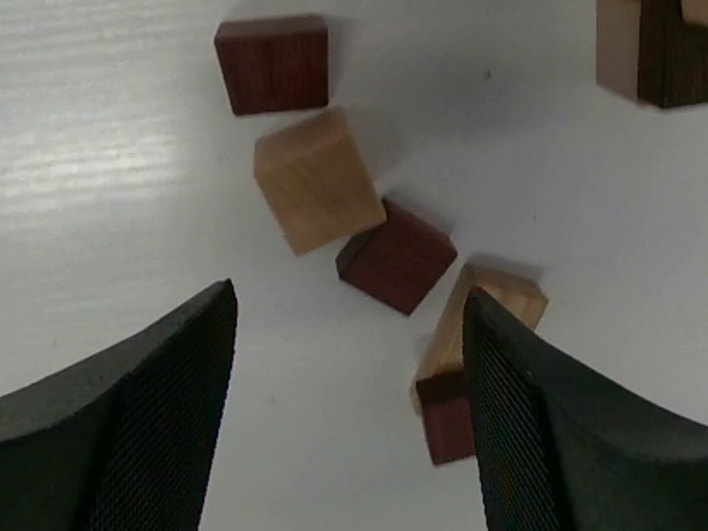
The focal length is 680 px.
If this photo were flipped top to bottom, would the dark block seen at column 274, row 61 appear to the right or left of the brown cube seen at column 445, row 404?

left

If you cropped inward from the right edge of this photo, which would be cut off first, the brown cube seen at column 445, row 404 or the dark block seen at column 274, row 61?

the brown cube

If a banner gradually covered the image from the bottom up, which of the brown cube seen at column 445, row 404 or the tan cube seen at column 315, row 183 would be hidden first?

the brown cube

